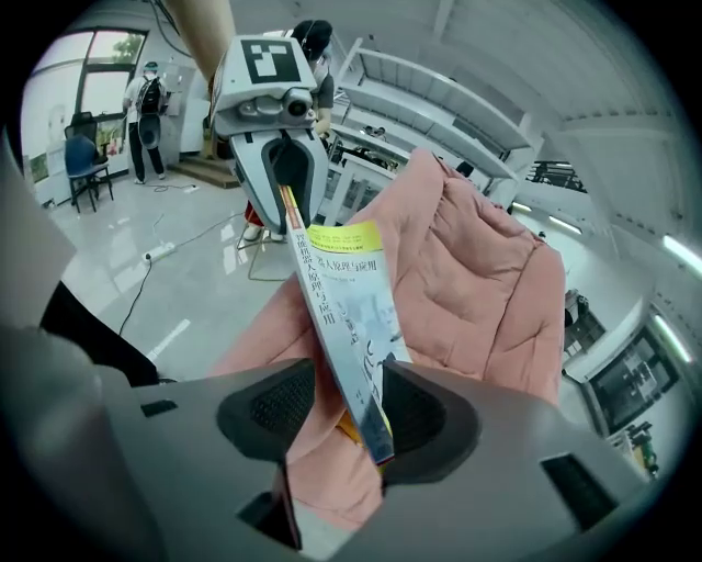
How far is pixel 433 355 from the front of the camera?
403mm

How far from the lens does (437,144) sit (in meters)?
1.538

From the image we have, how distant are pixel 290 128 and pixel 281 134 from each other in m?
0.013

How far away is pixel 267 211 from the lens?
131 mm

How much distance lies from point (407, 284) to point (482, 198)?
355 mm

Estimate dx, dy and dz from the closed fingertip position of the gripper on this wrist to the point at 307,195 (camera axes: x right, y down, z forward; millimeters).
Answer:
(-35, -137, 47)

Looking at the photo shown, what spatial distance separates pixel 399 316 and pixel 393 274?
136 millimetres

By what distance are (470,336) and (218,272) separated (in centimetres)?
121.6

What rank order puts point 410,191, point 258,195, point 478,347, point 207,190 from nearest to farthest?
point 258,195 → point 410,191 → point 478,347 → point 207,190

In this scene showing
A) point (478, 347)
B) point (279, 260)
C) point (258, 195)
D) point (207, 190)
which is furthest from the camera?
point (207, 190)

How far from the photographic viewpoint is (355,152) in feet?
4.916

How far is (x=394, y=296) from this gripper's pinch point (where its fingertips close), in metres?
0.339

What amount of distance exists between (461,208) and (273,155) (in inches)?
18.58

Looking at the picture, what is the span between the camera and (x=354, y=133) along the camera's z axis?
121.7 centimetres

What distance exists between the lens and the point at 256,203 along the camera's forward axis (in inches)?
5.18

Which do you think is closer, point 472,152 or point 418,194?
point 418,194

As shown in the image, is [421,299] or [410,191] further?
[421,299]

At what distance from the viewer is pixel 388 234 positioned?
1.022 feet

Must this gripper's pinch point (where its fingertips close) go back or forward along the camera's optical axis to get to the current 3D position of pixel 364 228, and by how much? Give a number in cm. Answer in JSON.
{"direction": "forward", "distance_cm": 13.6}

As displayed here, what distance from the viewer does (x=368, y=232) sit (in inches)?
9.61

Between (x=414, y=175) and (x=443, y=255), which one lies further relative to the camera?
(x=443, y=255)

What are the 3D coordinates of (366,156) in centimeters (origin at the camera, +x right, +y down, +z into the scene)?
(18.4, -128.6, 149.7)

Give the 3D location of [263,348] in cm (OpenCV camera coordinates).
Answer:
(-6.8, 5.6, 11.9)

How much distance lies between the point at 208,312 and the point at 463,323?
1035mm

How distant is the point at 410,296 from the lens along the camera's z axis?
421mm

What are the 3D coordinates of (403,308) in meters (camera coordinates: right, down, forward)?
(0.140, 0.078, 0.416)

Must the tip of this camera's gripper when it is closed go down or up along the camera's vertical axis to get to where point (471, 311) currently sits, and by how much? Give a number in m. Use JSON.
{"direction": "down", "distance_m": 0.041}
